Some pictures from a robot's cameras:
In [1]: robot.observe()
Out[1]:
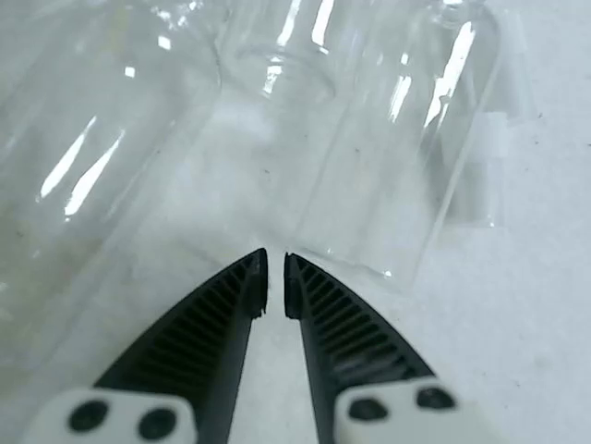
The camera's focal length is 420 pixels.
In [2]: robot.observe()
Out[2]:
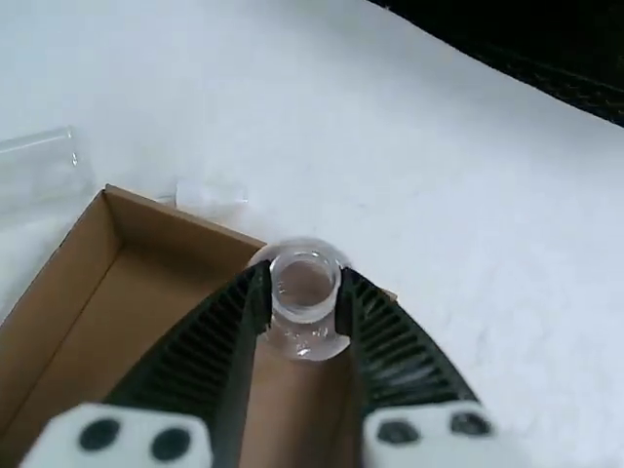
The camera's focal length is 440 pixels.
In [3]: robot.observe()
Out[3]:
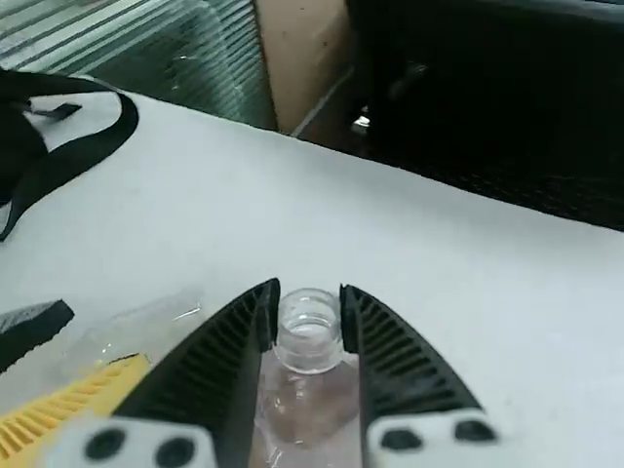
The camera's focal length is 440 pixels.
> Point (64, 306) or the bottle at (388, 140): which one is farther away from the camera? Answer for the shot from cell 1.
bottle at (388, 140)
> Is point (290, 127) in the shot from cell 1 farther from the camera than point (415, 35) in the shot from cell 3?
No
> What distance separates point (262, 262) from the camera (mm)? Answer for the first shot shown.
132
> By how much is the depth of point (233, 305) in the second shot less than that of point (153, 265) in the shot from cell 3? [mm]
319
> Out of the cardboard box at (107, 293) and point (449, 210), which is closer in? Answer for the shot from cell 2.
cardboard box at (107, 293)
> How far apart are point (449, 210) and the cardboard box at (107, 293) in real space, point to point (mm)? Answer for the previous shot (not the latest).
225
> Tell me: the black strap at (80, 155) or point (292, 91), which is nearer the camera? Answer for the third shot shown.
black strap at (80, 155)
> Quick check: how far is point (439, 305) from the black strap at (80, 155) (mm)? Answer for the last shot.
464
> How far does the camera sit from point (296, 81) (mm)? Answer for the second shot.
356
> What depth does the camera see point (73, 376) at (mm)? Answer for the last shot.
358
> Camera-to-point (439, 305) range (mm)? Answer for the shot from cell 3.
391
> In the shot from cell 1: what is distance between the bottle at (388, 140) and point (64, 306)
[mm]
134
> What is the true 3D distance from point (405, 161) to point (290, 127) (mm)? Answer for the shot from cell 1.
52
